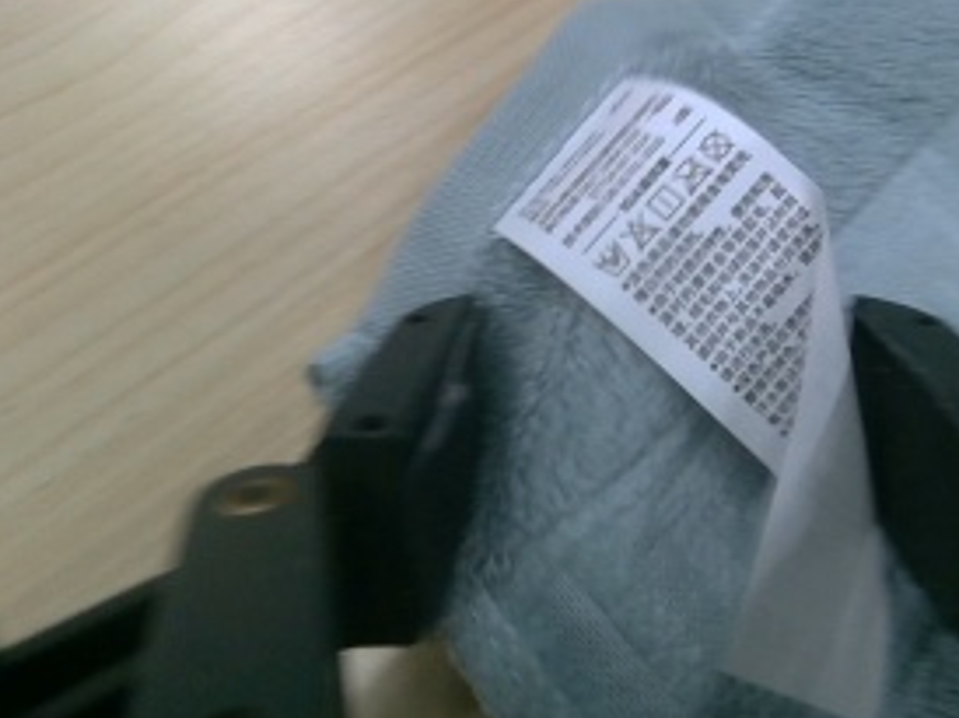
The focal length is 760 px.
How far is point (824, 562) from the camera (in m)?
0.09
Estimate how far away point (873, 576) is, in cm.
8.7
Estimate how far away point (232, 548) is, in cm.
6.0
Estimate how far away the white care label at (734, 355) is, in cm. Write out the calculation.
Physical span: about 8.9 cm
Opposite edges: (602, 102), (888, 648)
Span in the image = sqrt((888 - 602)^2 + (648 - 102)^2) = 616 px
Distance from the camera = focal length * physical span / span in the image = 760 * 8.9 / 616 = 11.0 cm
